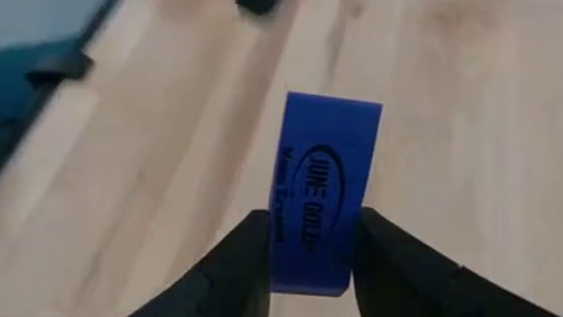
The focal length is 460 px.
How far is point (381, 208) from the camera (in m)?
0.297
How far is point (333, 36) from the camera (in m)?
0.397
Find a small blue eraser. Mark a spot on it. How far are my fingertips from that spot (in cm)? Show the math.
Where the fingertips would meet: at (308, 226), depth ≈ 10.9 cm
Small blue eraser: at (320, 197), depth ≈ 9.9 cm
Forward = object depth − fingertip depth = 9.9 − 10.9 = -1.0 cm
Right of the fingertips ≈ 0.2 cm
Down from the fingertips ≈ -0.8 cm
Distance = √(forward² + right² + down²) = √((-1.0)² + 0.2² + (-0.8)²) = 1.3 cm
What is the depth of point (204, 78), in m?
0.386
